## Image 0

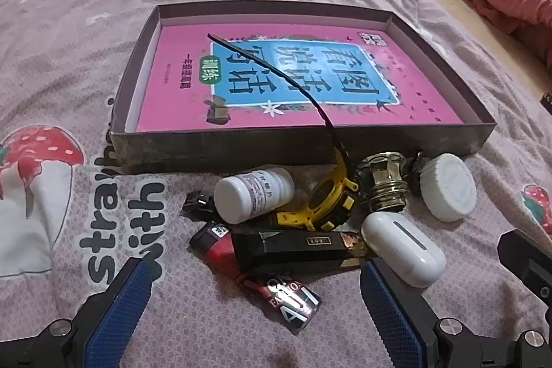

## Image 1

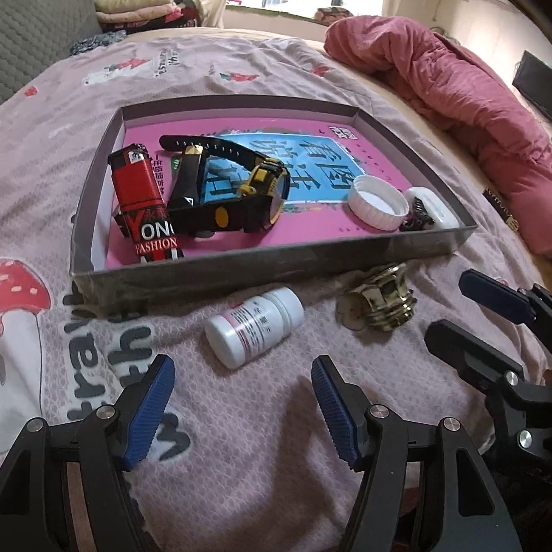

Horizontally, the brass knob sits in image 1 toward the right.
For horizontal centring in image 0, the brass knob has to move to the left.
